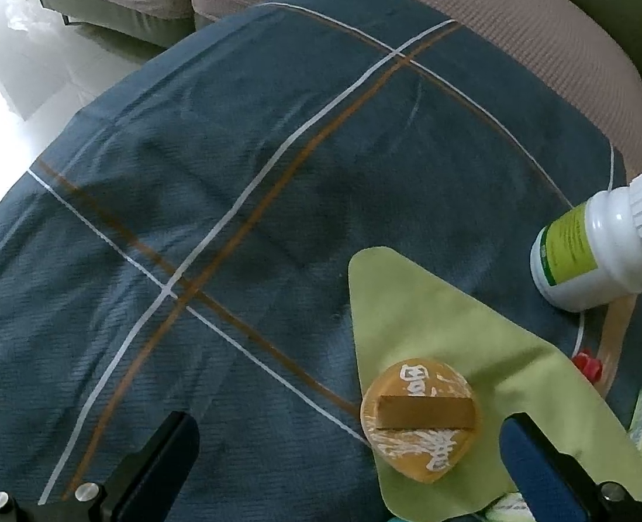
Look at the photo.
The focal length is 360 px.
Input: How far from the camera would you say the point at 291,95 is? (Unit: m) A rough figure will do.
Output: 0.19
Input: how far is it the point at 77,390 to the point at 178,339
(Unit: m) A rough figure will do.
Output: 0.05
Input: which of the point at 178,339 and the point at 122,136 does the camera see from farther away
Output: point at 122,136
